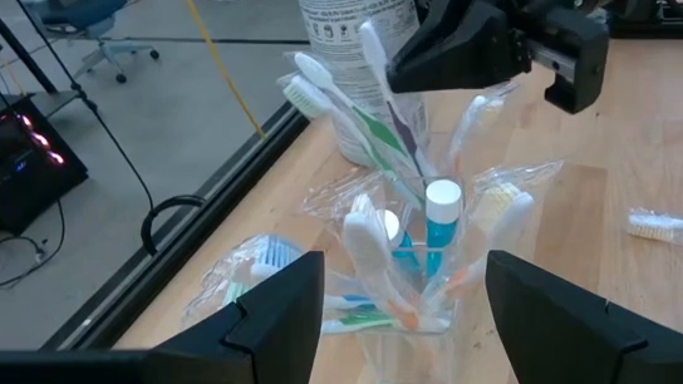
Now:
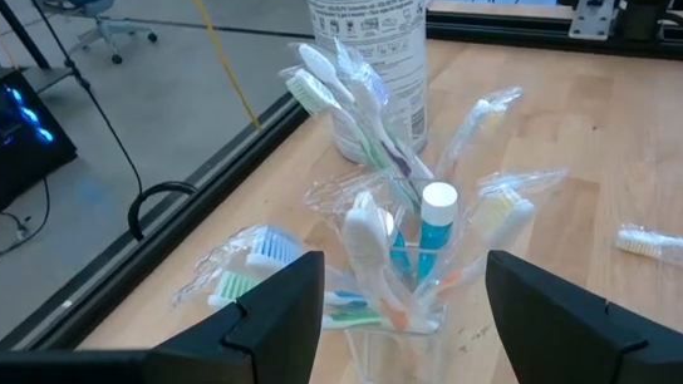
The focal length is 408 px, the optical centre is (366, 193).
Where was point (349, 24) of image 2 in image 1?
[343, 28]
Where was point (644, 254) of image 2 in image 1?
[656, 238]
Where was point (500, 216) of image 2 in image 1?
[500, 211]
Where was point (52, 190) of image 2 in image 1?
[66, 211]
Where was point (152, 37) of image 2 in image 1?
[154, 54]
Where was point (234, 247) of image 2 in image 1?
[237, 259]
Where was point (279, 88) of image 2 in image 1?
[280, 96]
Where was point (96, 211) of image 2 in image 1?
[109, 229]
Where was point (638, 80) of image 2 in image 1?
[639, 63]
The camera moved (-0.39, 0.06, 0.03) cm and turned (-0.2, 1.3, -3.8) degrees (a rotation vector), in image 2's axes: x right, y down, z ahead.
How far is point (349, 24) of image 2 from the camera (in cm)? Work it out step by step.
In image 1: (343, 28)
Lens distortion: small
Corrected for the turn = (343, 28) rotated by (0.2, -1.3, 3.8) degrees = (345, 25)
Disparity in x = 345 - 349 = -4 px, too small to triangulate
Depth by eye ~ 33.4 cm
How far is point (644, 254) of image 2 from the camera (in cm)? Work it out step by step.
In image 1: (656, 238)
Lens distortion: small
Corrected for the turn = (656, 238) rotated by (0.2, -1.3, 3.8) degrees = (639, 254)
Disparity in x = 639 - 644 = -5 px, too small to triangulate
Depth by eye ~ 32.0 cm
